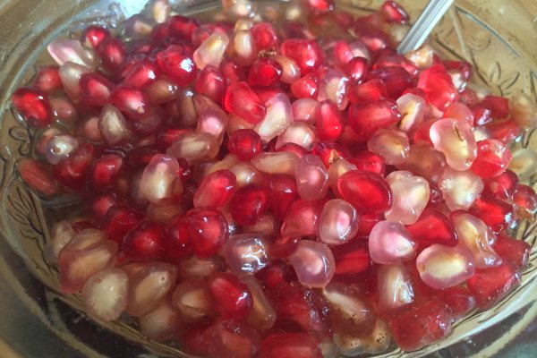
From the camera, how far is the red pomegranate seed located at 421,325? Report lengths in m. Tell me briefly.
Somewhere near 0.136 m.
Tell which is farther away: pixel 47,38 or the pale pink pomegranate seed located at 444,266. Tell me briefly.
Pixel 47,38 is the farther one.
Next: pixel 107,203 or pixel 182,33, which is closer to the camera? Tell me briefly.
Pretty sure it's pixel 107,203.
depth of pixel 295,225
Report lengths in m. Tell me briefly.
0.141 m.
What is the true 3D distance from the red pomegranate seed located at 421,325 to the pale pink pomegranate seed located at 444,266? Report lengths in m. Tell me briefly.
Just about 0.011 m.
